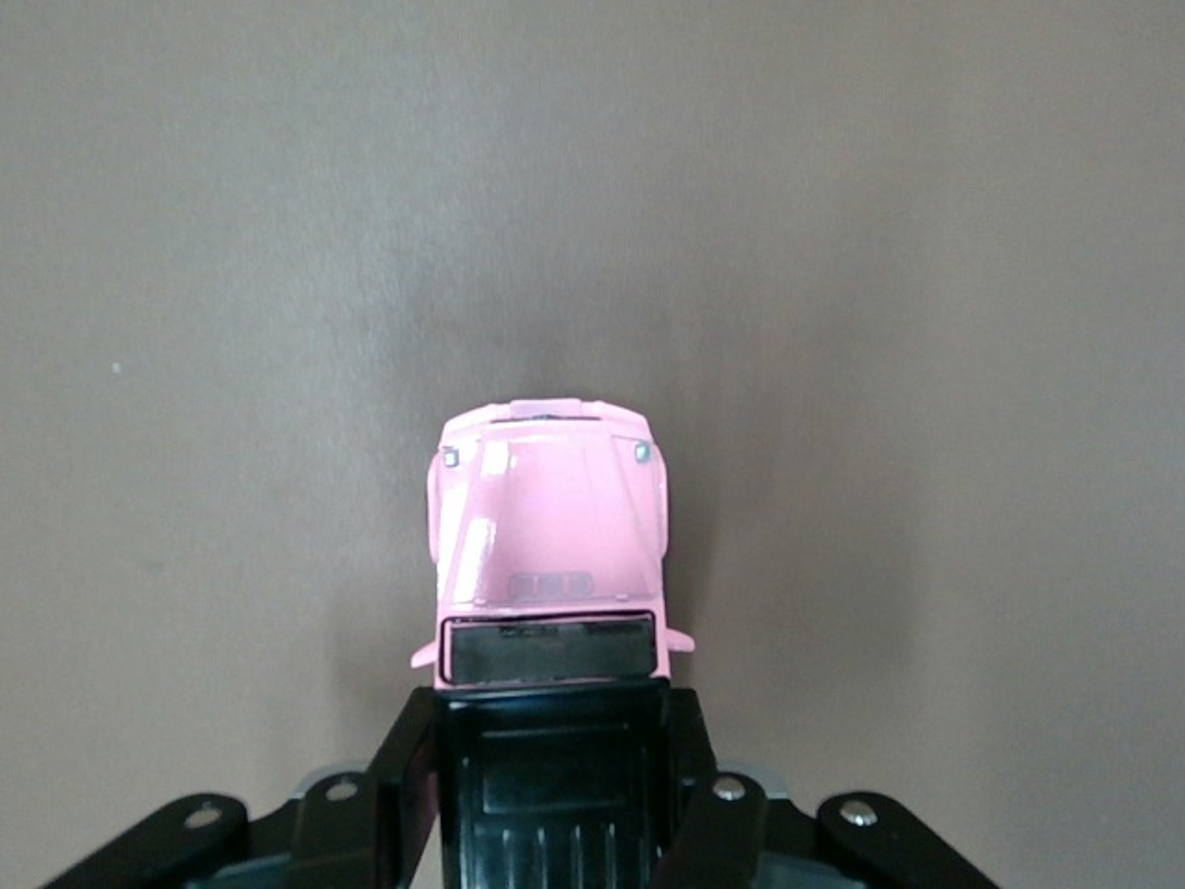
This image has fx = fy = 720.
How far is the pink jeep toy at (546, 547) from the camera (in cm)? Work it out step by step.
True span ≈ 5.7 cm
Endpoints: (539, 401), (554, 682)
Span in the image = √((554 − 539)² + (682 − 401)²) = 281 px
Depth = focal length × true span / span in the image = 720 × 5.7 / 281 = 14.6 cm
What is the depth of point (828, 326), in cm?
17.2
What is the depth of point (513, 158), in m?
0.163
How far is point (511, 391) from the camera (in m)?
0.167
